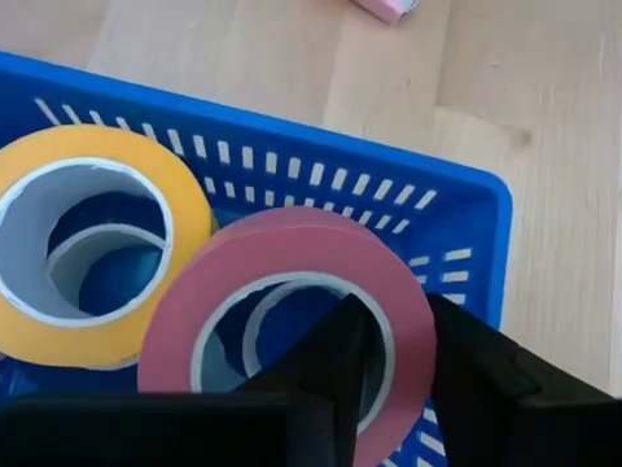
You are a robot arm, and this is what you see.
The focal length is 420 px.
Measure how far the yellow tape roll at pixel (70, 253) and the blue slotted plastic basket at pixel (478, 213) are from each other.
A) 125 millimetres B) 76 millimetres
A)

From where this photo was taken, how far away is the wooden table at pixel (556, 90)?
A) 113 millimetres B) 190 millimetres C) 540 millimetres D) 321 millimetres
B)

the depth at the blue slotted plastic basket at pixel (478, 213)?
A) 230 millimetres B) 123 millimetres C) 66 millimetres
B)

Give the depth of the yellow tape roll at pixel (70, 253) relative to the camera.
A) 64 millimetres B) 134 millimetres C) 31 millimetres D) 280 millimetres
B)

